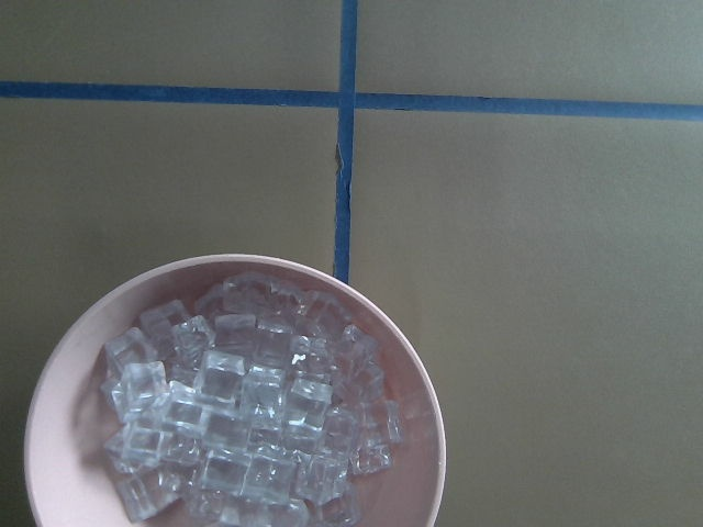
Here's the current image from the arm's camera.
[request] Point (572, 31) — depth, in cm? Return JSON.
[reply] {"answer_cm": 33.4}
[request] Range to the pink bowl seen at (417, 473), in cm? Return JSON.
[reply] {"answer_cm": 27.3}
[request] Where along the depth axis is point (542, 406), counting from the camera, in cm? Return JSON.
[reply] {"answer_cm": 35.0}
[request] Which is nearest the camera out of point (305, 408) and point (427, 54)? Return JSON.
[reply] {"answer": "point (305, 408)"}
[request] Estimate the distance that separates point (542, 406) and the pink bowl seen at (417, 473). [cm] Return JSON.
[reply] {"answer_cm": 12.4}
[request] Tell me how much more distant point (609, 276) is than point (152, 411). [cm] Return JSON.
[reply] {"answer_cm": 8.1}
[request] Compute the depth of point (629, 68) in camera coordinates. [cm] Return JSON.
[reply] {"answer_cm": 33.7}
